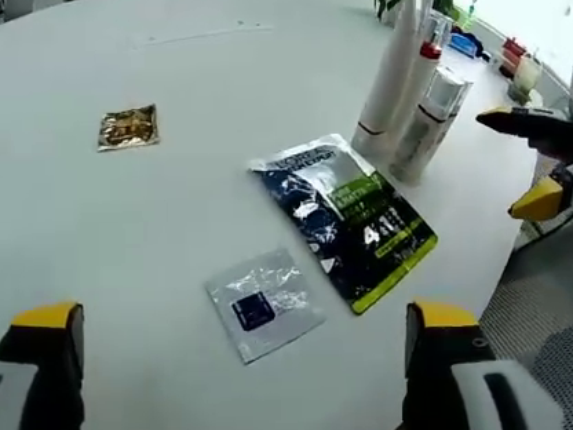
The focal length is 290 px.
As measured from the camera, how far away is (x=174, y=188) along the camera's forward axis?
0.752 ft

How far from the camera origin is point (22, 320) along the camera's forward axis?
0.205 feet

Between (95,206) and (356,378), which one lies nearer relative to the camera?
(356,378)

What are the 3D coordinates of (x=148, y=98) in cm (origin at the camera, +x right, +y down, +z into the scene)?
(-16.1, -13.5, 29.3)

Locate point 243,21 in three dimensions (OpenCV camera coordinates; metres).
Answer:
(-0.080, -0.412, 0.518)

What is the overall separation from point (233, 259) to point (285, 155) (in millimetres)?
123

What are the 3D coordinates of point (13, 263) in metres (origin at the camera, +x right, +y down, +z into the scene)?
(-0.205, 0.048, 0.148)

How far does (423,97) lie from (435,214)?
4.70 inches

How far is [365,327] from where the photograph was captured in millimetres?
196

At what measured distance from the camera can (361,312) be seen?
0.662 feet

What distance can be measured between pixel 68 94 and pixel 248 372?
1.233ft

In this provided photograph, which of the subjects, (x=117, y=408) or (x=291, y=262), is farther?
(x=291, y=262)

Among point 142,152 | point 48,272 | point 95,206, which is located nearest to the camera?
point 48,272

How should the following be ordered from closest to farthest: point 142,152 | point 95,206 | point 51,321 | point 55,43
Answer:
point 51,321
point 95,206
point 142,152
point 55,43

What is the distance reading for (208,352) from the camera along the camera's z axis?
0.536 ft

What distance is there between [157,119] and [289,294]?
0.223 meters

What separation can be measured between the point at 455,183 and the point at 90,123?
1.427ft

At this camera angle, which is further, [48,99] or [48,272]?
[48,99]

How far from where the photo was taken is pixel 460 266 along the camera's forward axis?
246mm

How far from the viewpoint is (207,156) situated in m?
0.259

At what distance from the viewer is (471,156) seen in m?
0.375

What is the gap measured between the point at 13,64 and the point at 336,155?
57.8 cm

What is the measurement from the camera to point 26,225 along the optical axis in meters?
0.169
